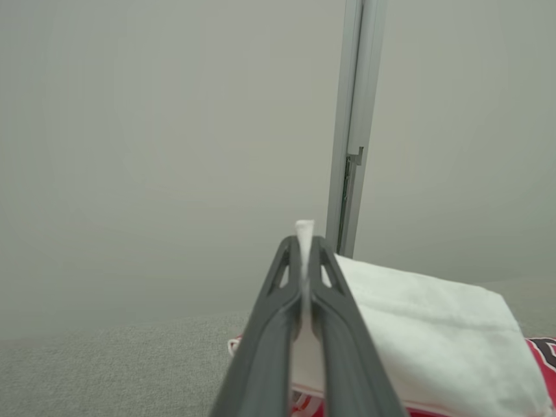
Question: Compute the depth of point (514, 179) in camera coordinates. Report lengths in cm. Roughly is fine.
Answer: 64 cm.

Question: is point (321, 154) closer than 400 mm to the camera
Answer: No.

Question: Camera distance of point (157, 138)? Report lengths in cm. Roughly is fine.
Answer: 53 cm.

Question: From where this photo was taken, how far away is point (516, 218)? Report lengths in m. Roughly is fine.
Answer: 0.67 m.

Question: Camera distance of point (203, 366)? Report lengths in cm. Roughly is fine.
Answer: 26 cm.

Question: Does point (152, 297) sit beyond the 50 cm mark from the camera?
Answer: Yes.

